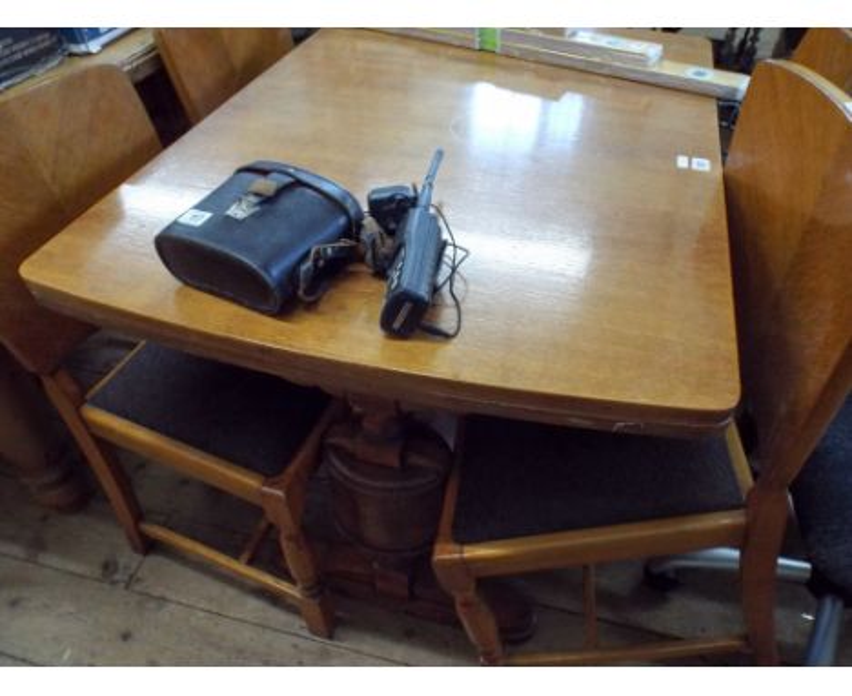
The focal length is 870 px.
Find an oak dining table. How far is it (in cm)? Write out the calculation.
Location: (507, 194)
Endpoints: (48, 243), (725, 259)
Size in pixels = √((725 − 48)² + (259 − 243)²) = 677 px
Physical size ≈ 83.3 cm
Depth = focal length × physical size ÷ size in pixels = 870 × 83.3 ÷ 677 = 107.0 cm
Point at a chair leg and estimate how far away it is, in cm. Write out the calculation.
Location: (97, 458)
Endpoints: (53, 374), (146, 551)
Size in pixels = √((146 − 53)² + (551 − 374)²) = 200 px
Physical size ≈ 31.7 cm
Depth = focal length × physical size ÷ size in pixels = 870 × 31.7 ÷ 200 = 137.9 cm
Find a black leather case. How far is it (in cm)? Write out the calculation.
Location: (257, 234)
Endpoints: (168, 268), (352, 195)
Size in pixels = √((352 − 168)² + (268 − 195)²) = 198 px
Physical size ≈ 22.0 cm
Depth = focal length × physical size ÷ size in pixels = 870 × 22.0 ÷ 198 = 96.7 cm
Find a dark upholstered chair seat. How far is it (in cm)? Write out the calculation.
Location: (581, 480)
Endpoints: (461, 483), (734, 476)
Size in pixels = √((734 − 461)² + (483 − 476)²) = 273 px
Physical size ≈ 35.4 cm
Depth = focal length × physical size ÷ size in pixels = 870 × 35.4 ÷ 273 = 112.8 cm
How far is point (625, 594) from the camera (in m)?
1.50
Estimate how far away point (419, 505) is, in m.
1.24
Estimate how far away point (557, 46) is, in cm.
149.3
